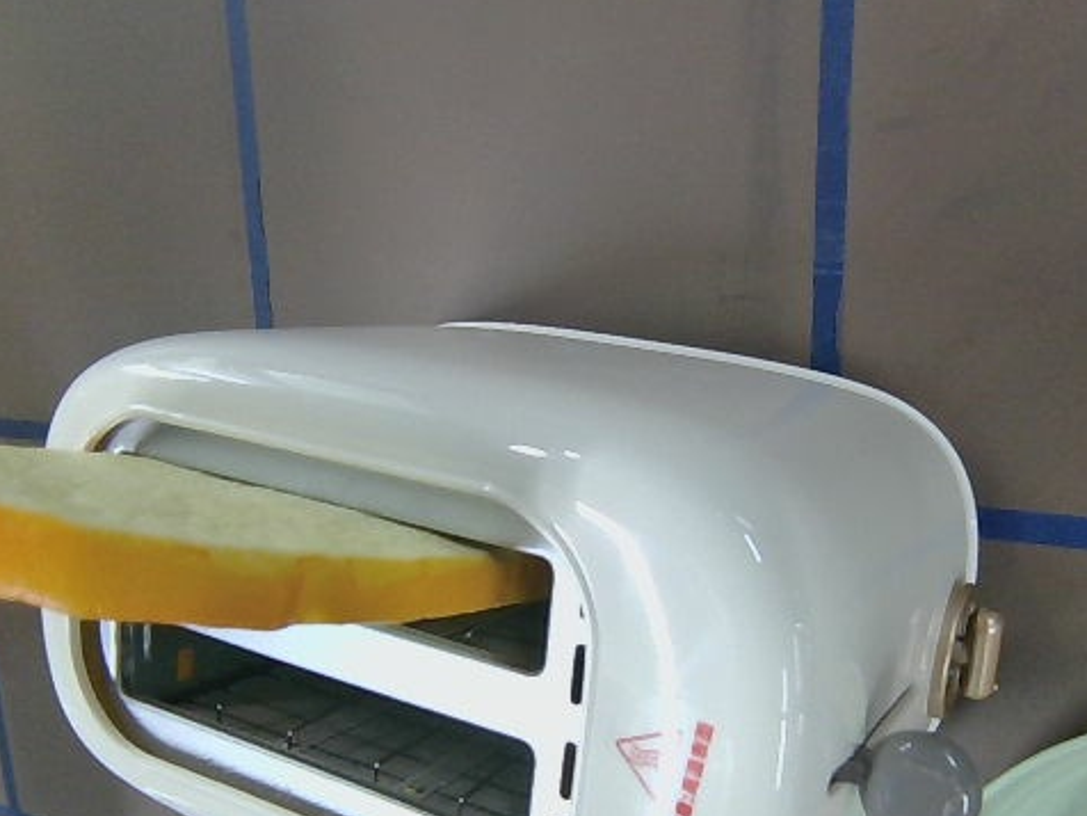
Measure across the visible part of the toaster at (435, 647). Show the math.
Actual size ~ 26.1 cm
Endpoints: (46, 638), (991, 662)
Apparent size = sqrt((991 - 46)**2 + (662 - 638)**2) = 945 px
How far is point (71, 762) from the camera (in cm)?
59.8
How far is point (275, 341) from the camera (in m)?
0.26
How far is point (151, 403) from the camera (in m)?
0.26
